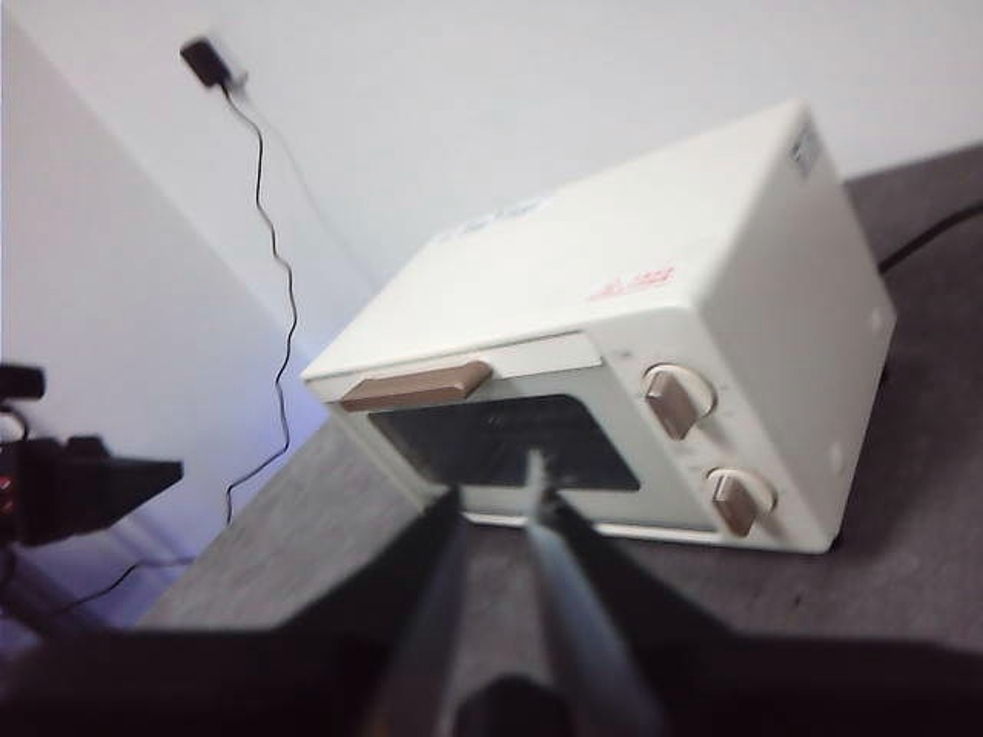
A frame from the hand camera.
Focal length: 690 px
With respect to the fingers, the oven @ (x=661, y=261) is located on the right.
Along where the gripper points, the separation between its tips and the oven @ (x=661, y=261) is 0.221 metres.
